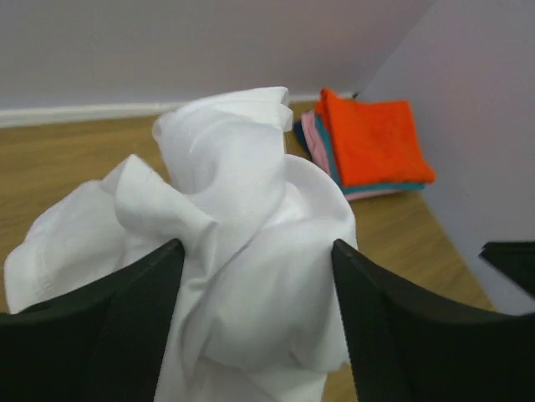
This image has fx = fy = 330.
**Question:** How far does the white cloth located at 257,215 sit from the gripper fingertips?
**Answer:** about 0.6 inches

